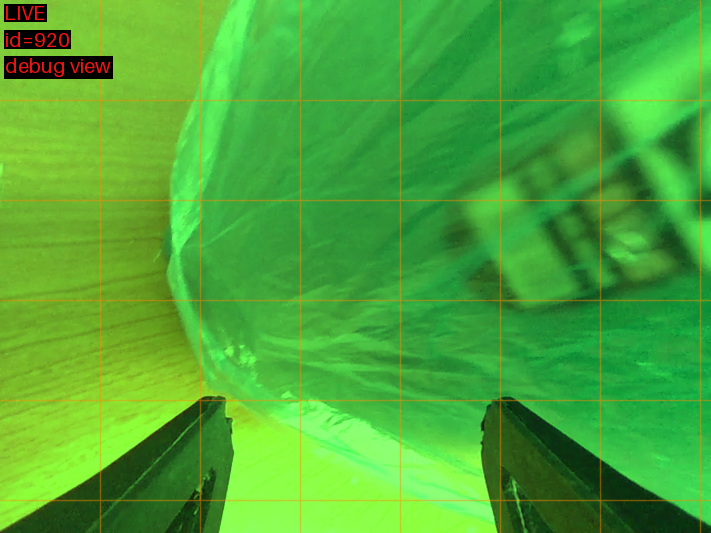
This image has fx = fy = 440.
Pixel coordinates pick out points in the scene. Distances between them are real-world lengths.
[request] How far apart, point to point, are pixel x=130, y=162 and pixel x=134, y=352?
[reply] 8.9 cm
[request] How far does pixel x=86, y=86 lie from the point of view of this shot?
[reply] 19.9 cm
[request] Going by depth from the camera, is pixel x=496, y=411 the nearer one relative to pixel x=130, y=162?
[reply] yes
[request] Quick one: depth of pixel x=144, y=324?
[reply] 18.2 cm
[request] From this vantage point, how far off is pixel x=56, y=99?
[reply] 18.8 cm
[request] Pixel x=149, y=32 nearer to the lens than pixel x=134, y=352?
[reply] no
